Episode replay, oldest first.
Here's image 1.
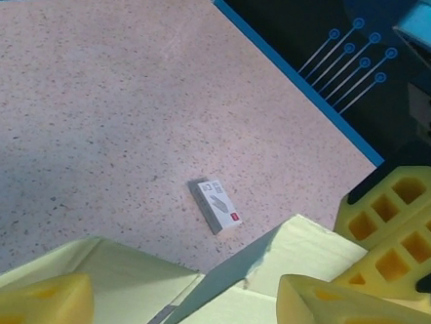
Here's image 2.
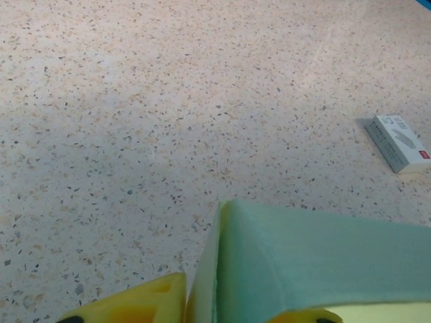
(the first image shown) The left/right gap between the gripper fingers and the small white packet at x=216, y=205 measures 3.2 cm to the right.
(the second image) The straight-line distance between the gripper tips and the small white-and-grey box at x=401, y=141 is 24.6 cm.
